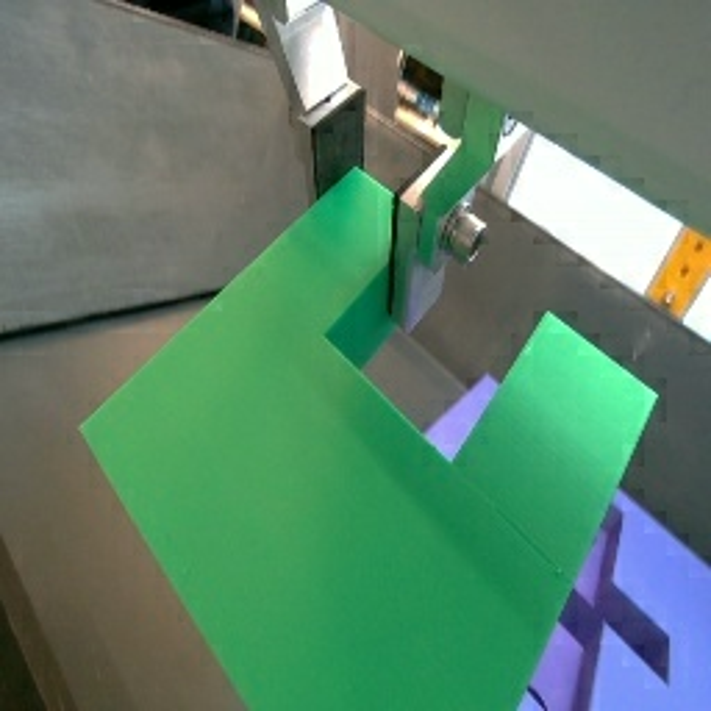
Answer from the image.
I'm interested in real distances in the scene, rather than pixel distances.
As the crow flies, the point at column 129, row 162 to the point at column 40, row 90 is 0.069 metres.
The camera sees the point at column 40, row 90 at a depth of 0.328 metres.
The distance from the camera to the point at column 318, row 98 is 0.129 metres.
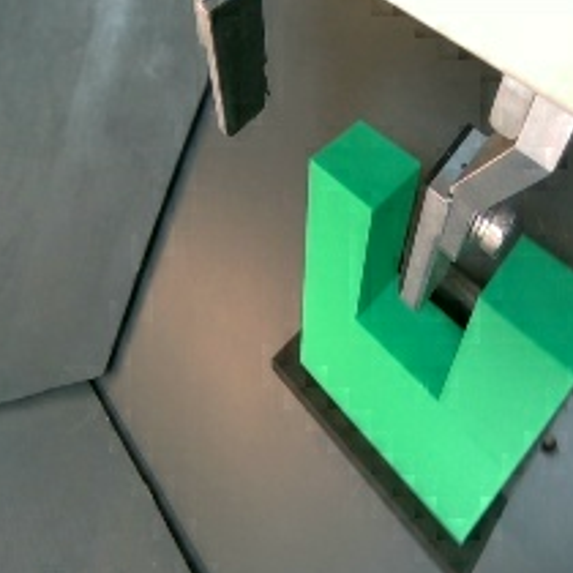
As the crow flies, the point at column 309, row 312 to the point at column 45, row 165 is 0.233 metres.
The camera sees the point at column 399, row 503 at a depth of 0.194 metres.
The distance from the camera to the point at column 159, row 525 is 0.319 metres.
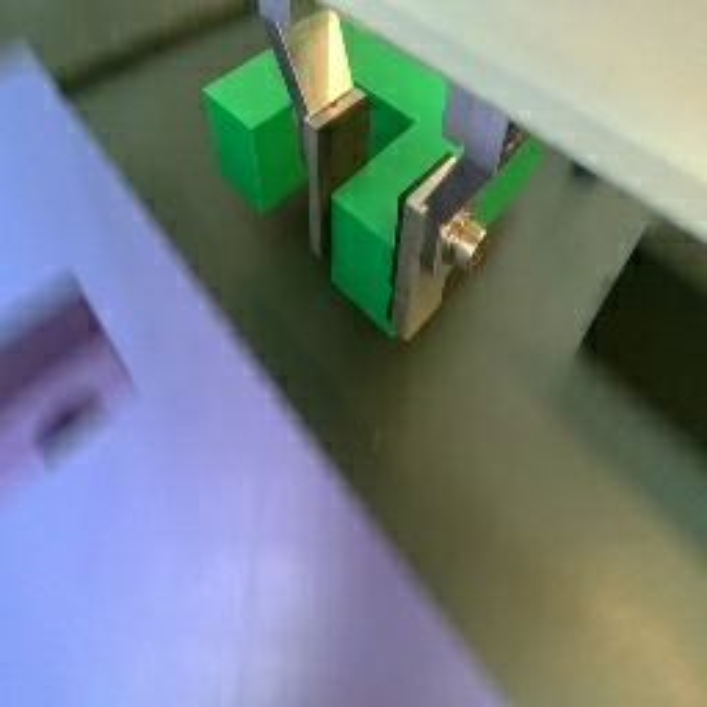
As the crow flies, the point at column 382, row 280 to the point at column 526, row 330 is 0.074 metres.
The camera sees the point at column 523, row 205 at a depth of 0.215 metres.
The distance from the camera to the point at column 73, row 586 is 0.080 metres.
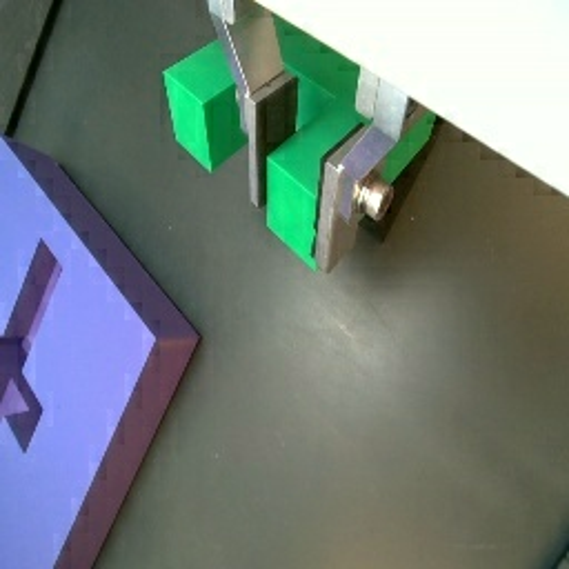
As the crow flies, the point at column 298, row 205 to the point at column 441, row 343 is 0.123 metres.
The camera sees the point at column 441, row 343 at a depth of 0.211 metres.
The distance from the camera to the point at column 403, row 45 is 0.070 metres.
